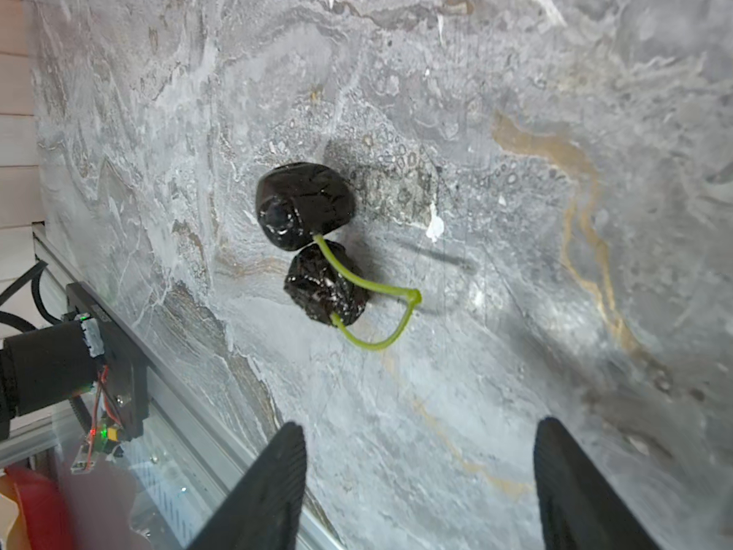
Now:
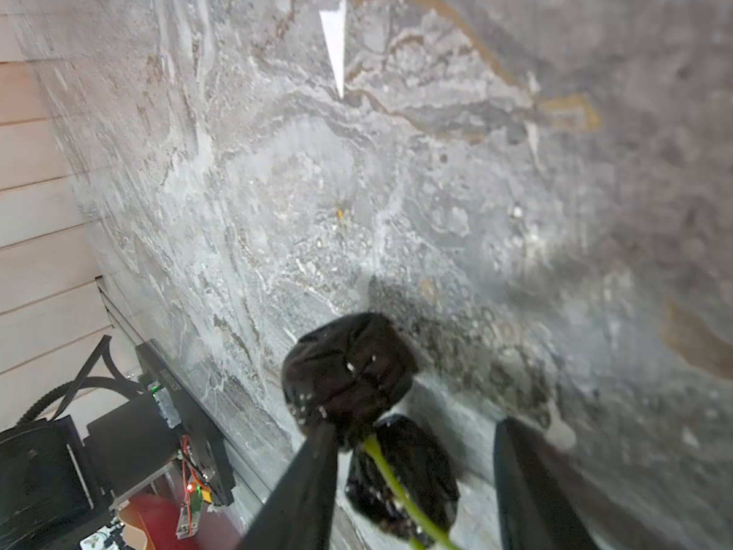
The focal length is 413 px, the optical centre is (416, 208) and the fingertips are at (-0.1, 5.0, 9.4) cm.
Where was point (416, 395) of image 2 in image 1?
[348, 229]
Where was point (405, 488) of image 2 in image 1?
[341, 264]
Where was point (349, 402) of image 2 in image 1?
[311, 208]
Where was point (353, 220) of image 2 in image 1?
[322, 98]
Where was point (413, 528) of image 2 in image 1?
[338, 302]
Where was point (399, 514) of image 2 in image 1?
[329, 290]
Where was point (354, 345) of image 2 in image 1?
[317, 176]
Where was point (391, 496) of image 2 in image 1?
[327, 273]
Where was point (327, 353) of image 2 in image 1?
[295, 172]
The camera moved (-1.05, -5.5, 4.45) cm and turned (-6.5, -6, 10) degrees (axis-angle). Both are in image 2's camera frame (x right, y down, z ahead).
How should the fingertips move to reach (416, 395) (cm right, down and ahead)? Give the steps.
Match in image 1: (348, 229)
Lens distortion: small
With the camera's turn undone = (348, 229) rotated by (6.5, 6, -10) degrees = (392, 190)
Disparity in y = 190 - 395 = -205 px
Pixels from centre = 190 - 208 = -18 px
Depth = (focal length * move down - pixels from centre * move ahead) / disparity = (413 * (-5.5) - (-18) * 4.45) / (-205) = (-2271.5 - (-80.1)) / (-205) = -2191.4 / (-205) = 10.7 cm
Right of the camera ≈ 0.0 cm
Down from the camera ≈ 4.5 cm
From the fingertips = (right, down, depth) - fingertips = (0.0, 4.5, 10.7) - (-0.1, 5.0, 9.4) = (0.1, -0.5, 1.3) cm
Between the fingers? maybe
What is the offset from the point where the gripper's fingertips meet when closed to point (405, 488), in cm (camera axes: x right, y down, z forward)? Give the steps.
Match in image 1: (341, 264)
Lens distortion: small
With the camera's turn undone = (341, 264) rotated by (6.5, 6, -10) degrees = (392, 225)
Disparity in y = 225 - 488 = -263 px
Pixels from centre = 225 - 208 = 17 px
Depth = (focal length * move down - pixels from centre * move ahead) / disparity = (413 * (-5.5) - 17 * 4.45) / (-263) = (-2271.5 - 75.65) / (-263) = -2347.15 / (-263) = 8.9 cm
Right of the camera ≈ -0.2 cm
Down from the camera ≈ 5.7 cm
From the fingertips = (right, down, depth) - fingertips = (-0.2, 5.7, 8.9) - (-0.1, 5.0, 9.4) = (-0.1, 0.7, -0.5) cm
Between the fingers? yes
